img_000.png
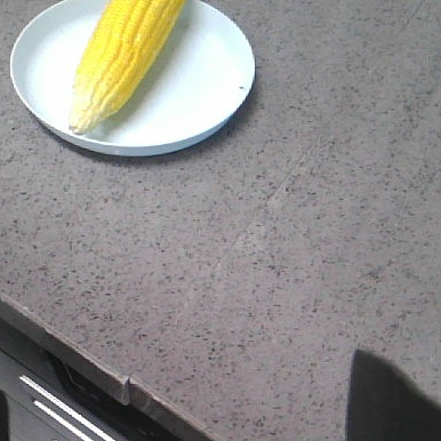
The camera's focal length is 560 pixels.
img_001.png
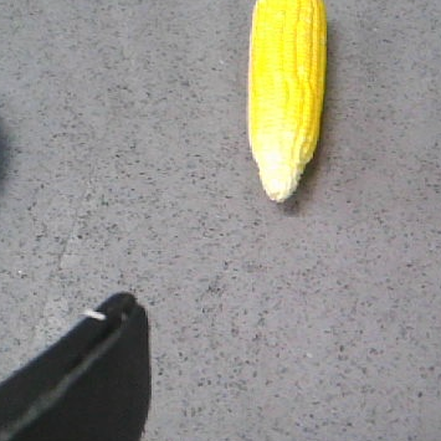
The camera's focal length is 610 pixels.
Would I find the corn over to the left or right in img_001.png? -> Right
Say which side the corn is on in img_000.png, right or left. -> Left
